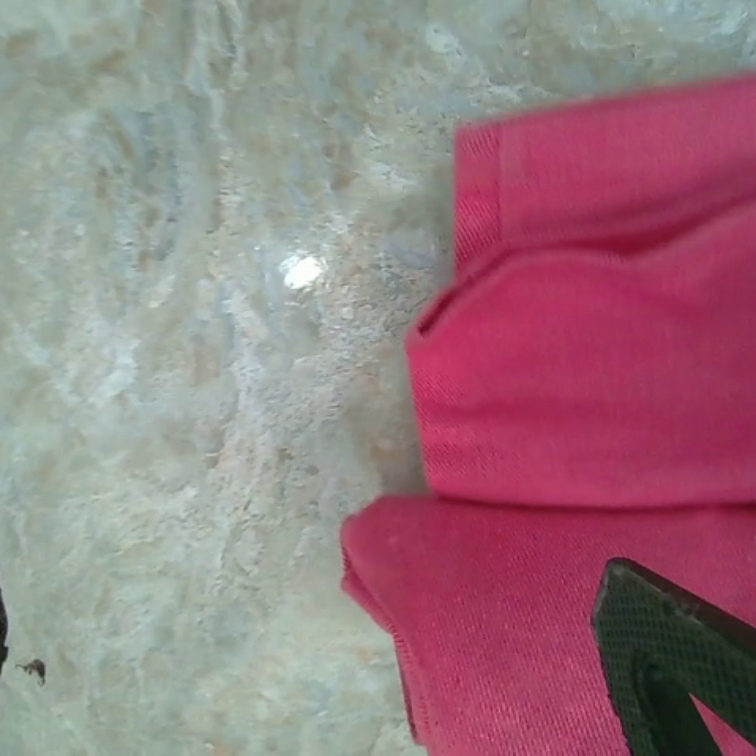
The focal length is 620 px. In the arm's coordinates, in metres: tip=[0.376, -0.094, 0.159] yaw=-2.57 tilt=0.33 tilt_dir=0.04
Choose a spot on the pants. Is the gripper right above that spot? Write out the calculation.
Pants: pixel (606, 395)
Going straight down, the gripper lands at: (403, 375)
Gap right in the image ≈ 0.062 m
Gap up in the image ≈ -0.001 m
Image right, in the arm's axes = (cos(yaw), sin(yaw)) = (cos(-2.57), sin(-2.57)) = (-0.841, -0.541)
Image up, in the arm's axes = (-sin(yaw), cos(yaw)) = (0.541, -0.841)
Move = gap right * image right + gap up * image up = 0.062 * (-0.841, -0.541) + (-0.001) * (0.541, -0.841) = (-0.053, -0.033) m
Goal = tip + move = (0.376, -0.094) + (-0.053, -0.033) = (0.323, -0.127) m
Length of the move = sqrt((-0.053)^2 + (-0.033)^2) = 0.062 m
Lined up (within 0.02 m)? 0.062 >= 0.02, so no
